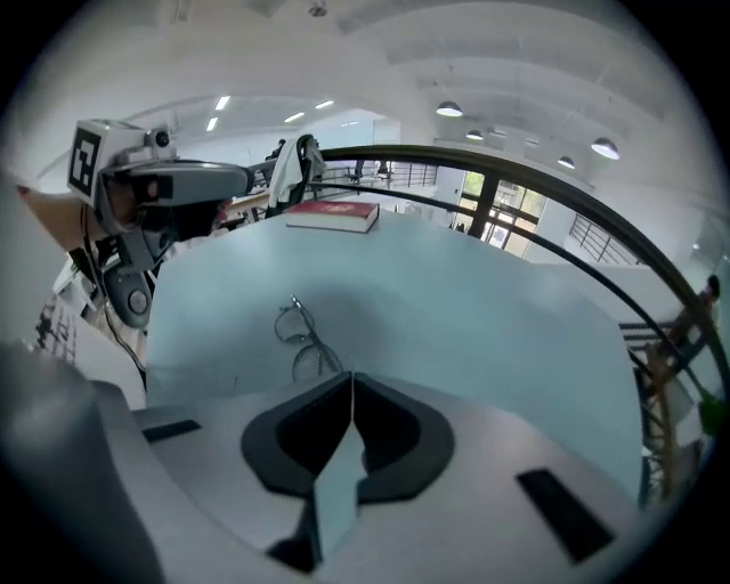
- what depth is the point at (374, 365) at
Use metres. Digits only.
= 0.191
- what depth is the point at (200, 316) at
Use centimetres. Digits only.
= 23.6
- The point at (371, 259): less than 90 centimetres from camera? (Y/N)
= Y
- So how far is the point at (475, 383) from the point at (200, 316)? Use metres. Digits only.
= 0.424
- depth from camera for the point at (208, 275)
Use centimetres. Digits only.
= 32.8
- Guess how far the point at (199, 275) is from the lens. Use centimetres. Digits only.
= 32.9
